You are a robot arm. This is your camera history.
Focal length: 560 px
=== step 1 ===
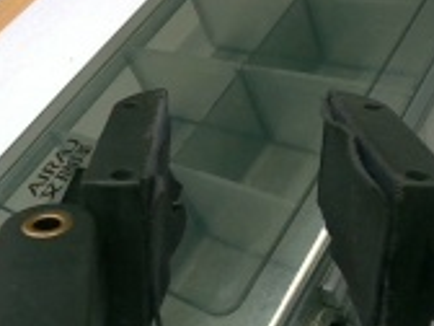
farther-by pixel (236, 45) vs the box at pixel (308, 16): 1.6 inches.
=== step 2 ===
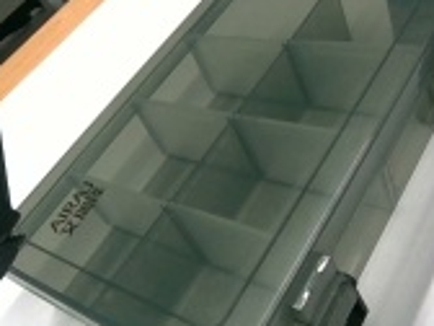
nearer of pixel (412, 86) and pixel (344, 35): Pixel (412, 86).
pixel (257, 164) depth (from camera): 9.8 inches.
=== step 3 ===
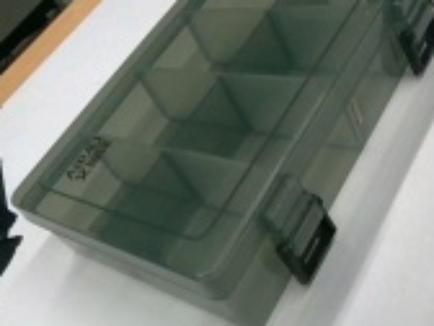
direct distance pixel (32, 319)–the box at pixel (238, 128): 5.5 inches.
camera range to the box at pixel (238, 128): 11.2 inches.
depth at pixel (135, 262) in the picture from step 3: 8.4 inches.
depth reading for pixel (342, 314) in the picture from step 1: 5.6 inches.
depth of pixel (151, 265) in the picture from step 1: 3.4 inches.
